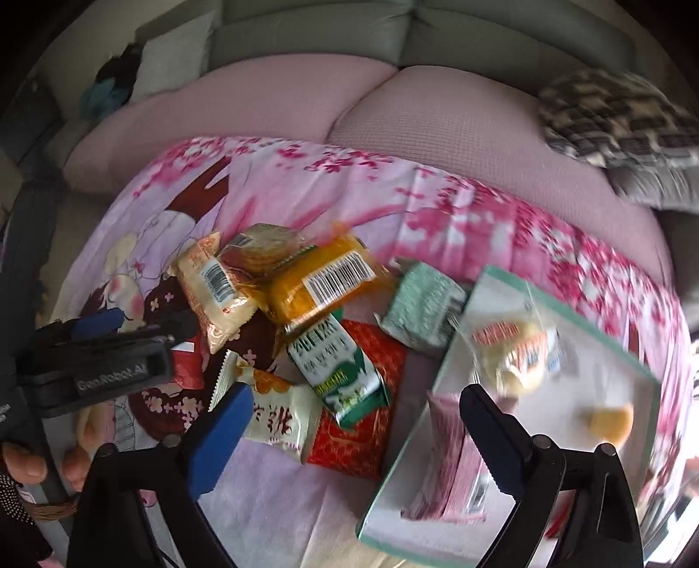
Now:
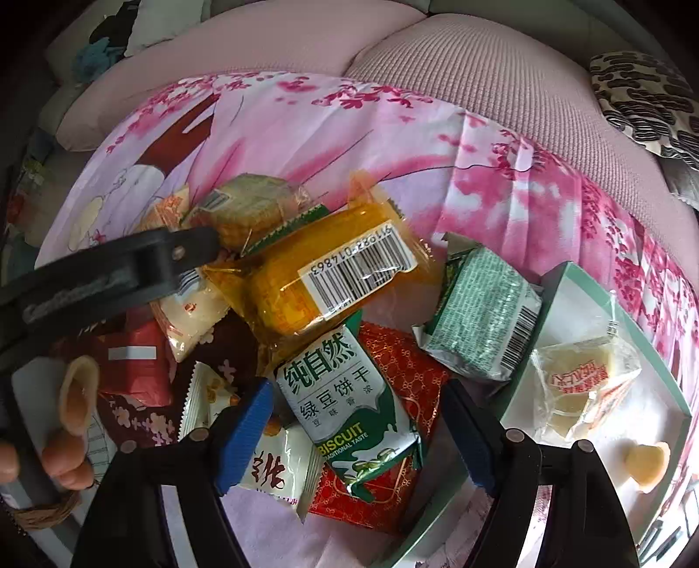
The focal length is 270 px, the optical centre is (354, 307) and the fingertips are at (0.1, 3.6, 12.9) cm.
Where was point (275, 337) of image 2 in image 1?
[287, 322]
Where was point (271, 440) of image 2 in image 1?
[282, 396]
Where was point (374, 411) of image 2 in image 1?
[351, 362]
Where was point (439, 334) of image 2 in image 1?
[390, 316]
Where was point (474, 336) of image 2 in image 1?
[414, 316]
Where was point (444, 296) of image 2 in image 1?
[394, 294]
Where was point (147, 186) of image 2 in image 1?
[180, 229]
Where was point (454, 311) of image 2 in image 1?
[400, 301]
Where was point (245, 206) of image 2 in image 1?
[265, 245]
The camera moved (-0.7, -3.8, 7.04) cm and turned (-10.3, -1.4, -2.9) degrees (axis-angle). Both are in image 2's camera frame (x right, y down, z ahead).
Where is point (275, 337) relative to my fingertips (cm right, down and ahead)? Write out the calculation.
Same point in image 1: (287, 322)
Lens distortion: small
With the camera's turn undone = (287, 322) rotated by (10.3, 1.4, 2.9) degrees = (294, 270)
Parallax in y = 270 - 337 = -67 px
Pixels from centre = 270 - 307 = -37 px
Depth = (focal length * move down - pixels from centre * move ahead) / parallax = (270 * (-3.8) - (-37) * 7.04) / (-67) = (-1026 - (-260.48)) / (-67) = -765.52 / (-67) = 11.4 cm
Right of the camera = (x - centre x) * depth / focal length = (275 - 354) * 11.4 / 270 = -3.3 cm
Down from the camera = (y - centre y) * depth / focal length = (337 - 307) * 11.4 / 270 = 1.3 cm
Offset = (right, down, depth) - fingertips = (-3.3, 1.3, 11.4) - (0.1, 3.6, 12.9) = (-3.4, -2.3, -1.5) cm
Would closing now pinch that exact spot? no
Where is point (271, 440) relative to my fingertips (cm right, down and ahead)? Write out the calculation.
Same point in image 1: (282, 396)
Lens distortion: too large to triangulate
Depth by eye: about 11.6 cm
Right of the camera: about -4.1 cm
Down from the camera: about 6.5 cm
Offset = (right, down, depth) - fingertips = (-4.1, 6.5, 11.6) - (0.1, 3.6, 12.9) = (-4.2, 2.9, -1.3) cm
Would closing now pinch that exact spot? no
